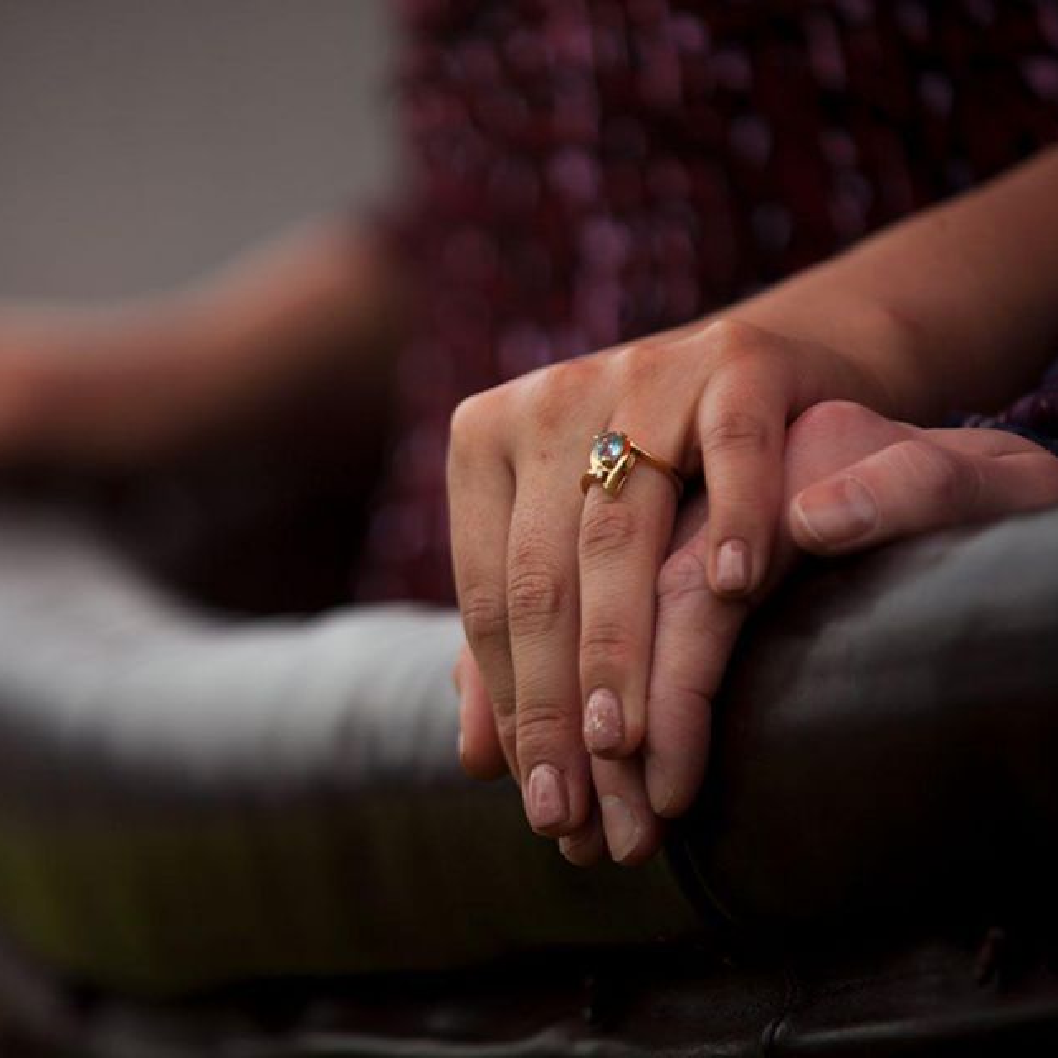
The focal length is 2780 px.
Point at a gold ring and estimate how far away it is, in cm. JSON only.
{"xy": [620, 463], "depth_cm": 56.4}
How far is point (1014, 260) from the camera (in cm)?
67.7
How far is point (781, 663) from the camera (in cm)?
54.5
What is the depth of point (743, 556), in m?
0.544
